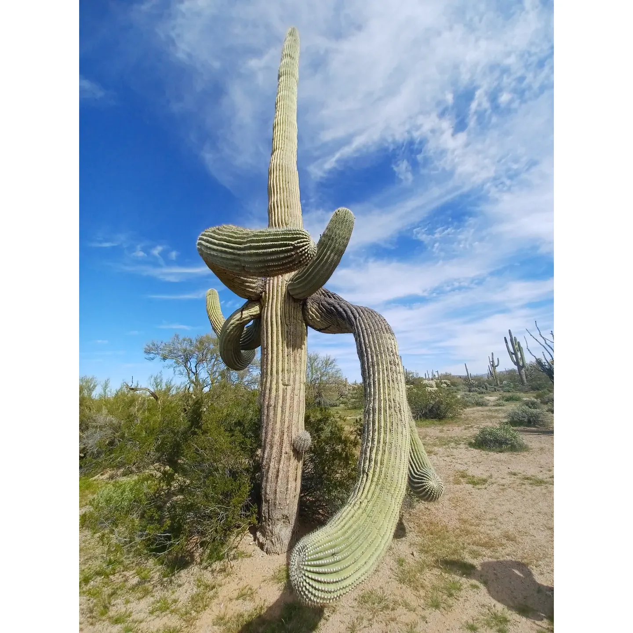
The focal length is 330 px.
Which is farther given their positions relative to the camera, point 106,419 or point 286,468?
point 106,419

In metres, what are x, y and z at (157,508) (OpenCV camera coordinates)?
(-1.78, 2.15, 3.70)

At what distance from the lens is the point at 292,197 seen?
3898mm

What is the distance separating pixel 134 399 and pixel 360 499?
9.70 metres

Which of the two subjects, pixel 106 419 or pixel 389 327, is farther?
pixel 106 419

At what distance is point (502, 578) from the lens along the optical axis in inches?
119

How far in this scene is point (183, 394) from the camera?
290 inches

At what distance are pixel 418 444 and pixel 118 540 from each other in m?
3.25

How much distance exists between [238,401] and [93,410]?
550 centimetres

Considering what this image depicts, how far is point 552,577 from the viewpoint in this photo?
302 cm

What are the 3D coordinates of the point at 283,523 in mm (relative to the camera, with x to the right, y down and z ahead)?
(-321, 2027, 3236)

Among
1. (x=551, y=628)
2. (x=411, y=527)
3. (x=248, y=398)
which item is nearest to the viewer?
(x=551, y=628)

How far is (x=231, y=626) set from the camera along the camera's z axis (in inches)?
100

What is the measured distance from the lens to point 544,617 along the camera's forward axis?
2588mm

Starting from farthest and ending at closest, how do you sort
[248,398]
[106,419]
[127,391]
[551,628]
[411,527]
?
[127,391] → [106,419] → [248,398] → [411,527] → [551,628]

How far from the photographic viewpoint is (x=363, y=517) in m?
2.01

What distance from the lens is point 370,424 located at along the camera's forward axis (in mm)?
2424

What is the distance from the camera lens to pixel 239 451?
11.8ft

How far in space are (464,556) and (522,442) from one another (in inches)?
201

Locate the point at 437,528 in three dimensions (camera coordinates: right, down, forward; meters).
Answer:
(1.44, 2.51, 3.92)

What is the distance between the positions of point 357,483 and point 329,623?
52.1 inches

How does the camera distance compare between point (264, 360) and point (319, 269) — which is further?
point (264, 360)

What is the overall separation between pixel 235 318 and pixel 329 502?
246 cm
